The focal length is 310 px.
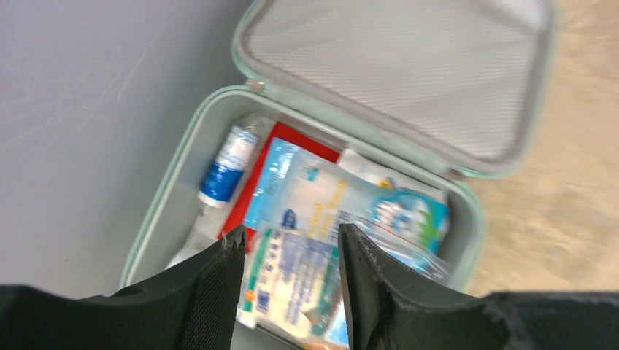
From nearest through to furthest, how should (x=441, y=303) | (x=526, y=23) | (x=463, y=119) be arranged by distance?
(x=441, y=303), (x=463, y=119), (x=526, y=23)

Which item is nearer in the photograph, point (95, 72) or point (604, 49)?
point (95, 72)

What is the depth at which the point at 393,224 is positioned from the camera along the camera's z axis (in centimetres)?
26.6

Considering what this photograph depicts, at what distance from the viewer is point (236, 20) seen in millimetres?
308

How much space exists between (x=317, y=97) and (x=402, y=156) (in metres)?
0.080

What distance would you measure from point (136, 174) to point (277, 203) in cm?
13.2

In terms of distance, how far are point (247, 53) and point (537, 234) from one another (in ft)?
1.063

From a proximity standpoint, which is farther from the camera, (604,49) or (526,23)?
(604,49)

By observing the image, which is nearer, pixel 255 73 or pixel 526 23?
pixel 255 73

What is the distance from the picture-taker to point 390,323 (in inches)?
2.79

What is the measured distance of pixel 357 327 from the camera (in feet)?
0.376

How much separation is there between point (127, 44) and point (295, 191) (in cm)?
17.3

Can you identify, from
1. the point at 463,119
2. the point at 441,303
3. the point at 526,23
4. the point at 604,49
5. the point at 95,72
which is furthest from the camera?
the point at 604,49

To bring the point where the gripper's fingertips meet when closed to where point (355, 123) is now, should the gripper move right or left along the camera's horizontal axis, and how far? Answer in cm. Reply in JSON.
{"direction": "right", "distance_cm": 3.9}

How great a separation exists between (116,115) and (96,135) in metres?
0.020

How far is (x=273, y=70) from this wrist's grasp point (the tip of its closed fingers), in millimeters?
146

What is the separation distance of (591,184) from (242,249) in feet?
1.157

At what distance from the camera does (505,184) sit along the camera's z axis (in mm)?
314

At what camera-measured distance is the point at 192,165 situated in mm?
279

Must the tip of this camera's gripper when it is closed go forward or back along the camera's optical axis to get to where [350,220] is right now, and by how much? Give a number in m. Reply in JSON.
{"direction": "forward", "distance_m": 0.126}

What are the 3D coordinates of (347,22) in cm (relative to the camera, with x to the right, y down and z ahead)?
(2.9, -13.3, 26.7)

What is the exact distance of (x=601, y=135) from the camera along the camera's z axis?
30.6cm

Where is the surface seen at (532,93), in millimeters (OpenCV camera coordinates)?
(183, -71, 260)

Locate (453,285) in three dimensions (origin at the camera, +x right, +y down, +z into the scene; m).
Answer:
(0.108, 0.083, 0.241)

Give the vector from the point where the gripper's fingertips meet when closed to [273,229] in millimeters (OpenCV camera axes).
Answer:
(-31, 23, 148)

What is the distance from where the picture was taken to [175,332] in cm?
6.6

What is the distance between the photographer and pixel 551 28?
0.285 meters
